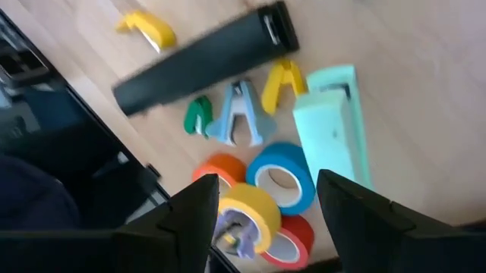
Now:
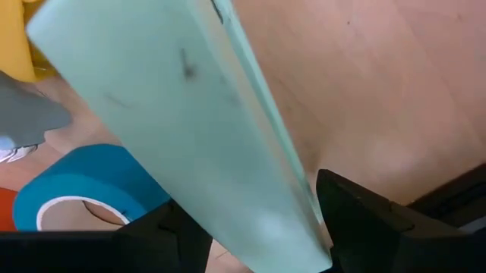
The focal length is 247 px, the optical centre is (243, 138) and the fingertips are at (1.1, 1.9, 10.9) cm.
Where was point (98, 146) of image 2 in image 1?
[285, 142]
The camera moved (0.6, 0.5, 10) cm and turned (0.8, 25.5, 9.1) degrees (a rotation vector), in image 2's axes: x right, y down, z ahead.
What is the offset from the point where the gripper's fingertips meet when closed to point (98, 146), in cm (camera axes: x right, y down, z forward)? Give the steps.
Match in image 1: (285, 142)
Lens distortion: small
With the camera's turn undone = (285, 142) rotated by (-0.8, -25.5, -9.1) degrees = (174, 148)
Parallax in x = 174 − 98 = 76 px
Pixels from centre = 174 − 243 = -69 px
Depth = (focal length × move right − pixels from centre × move ahead) / parallax = (247 × 0.6 − (-69) × 10) / 76 = (148.2 − (-690)) / 76 = 838.2 / 76 = 11.0 cm
Right of the camera = (x − centre x) × depth / focal length = (98 − 243) × 11.0 / 247 = -6.5 cm
Down from the camera = (y − centre y) × depth / focal length = (146 − 138) × 11.0 / 247 = 0.4 cm
From the fingertips = (right, down, depth) − fingertips = (-6.5, 0.4, 11.0) − (1.1, 1.9, 10.9) = (-7.6, -1.5, 0.1) cm
Between the fingers? no
